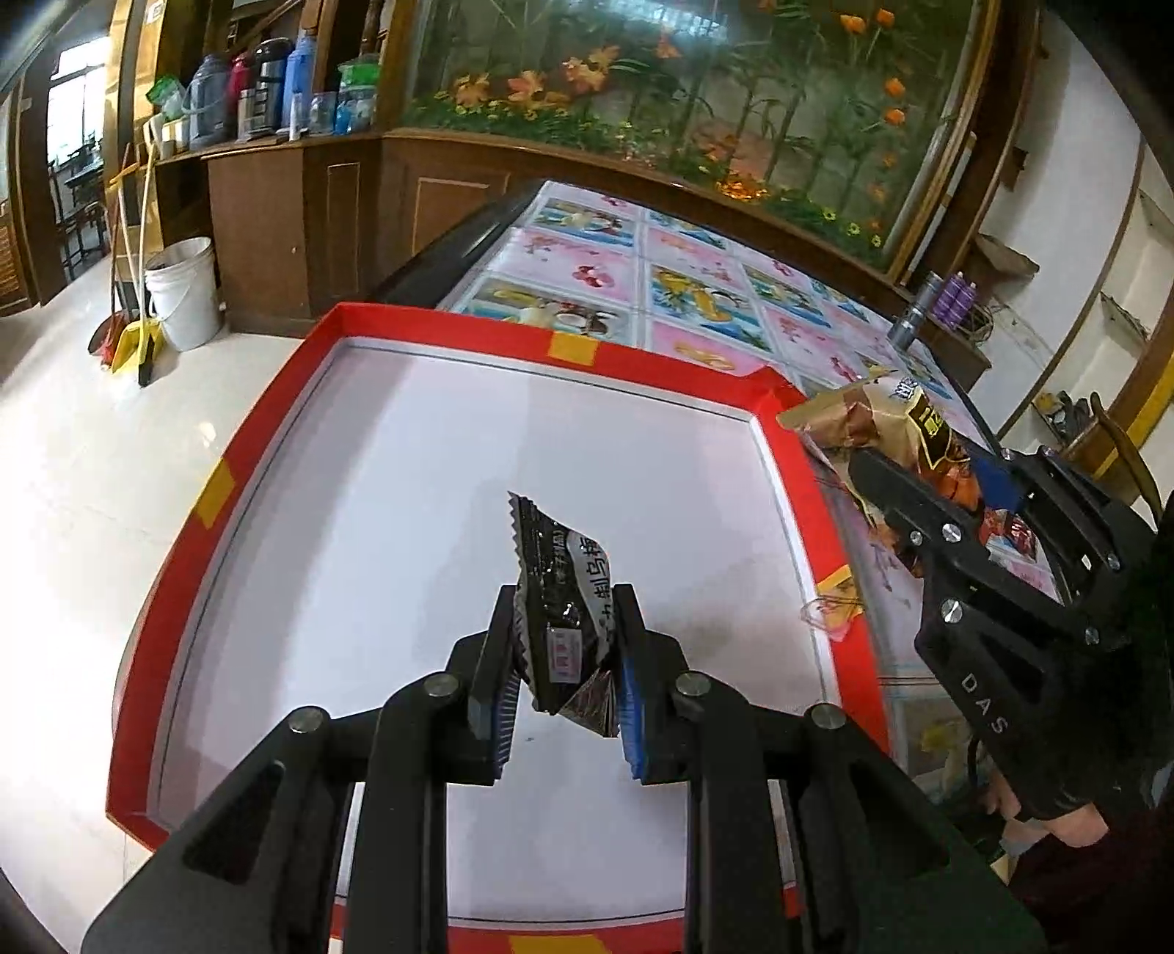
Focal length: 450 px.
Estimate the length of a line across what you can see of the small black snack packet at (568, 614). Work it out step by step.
Physical size: about 2.2 cm
Opposite edges: (513, 616), (612, 613)
Apparent size = sqrt((612 - 513)^2 + (616 - 613)^2) = 99 px
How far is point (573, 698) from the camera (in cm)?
8.8
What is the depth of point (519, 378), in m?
0.250
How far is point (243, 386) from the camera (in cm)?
119.4
